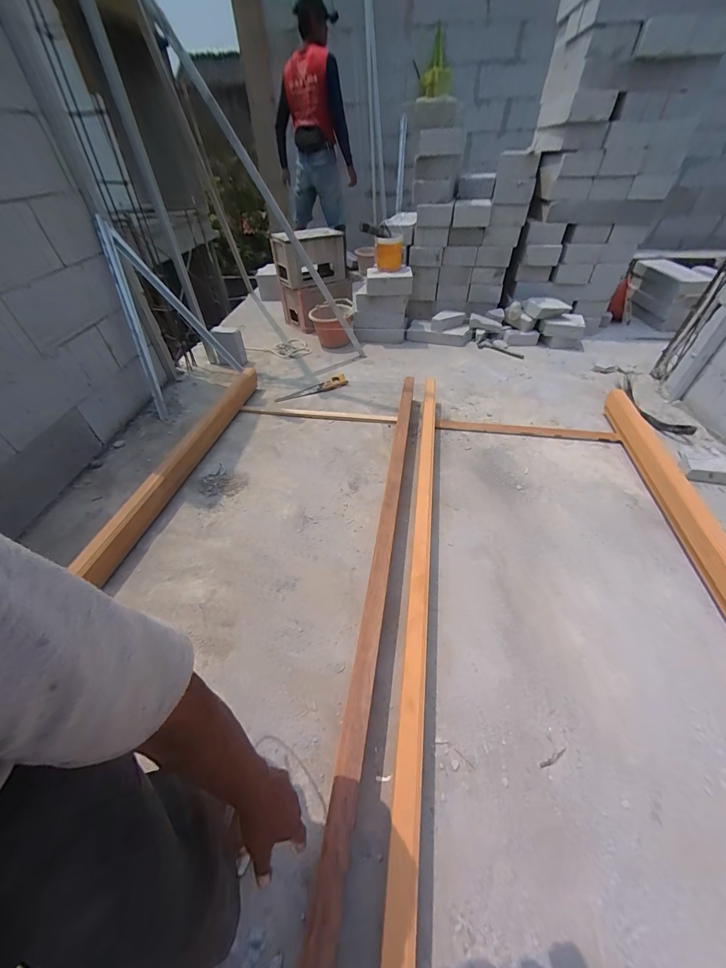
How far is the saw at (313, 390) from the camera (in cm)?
178.8
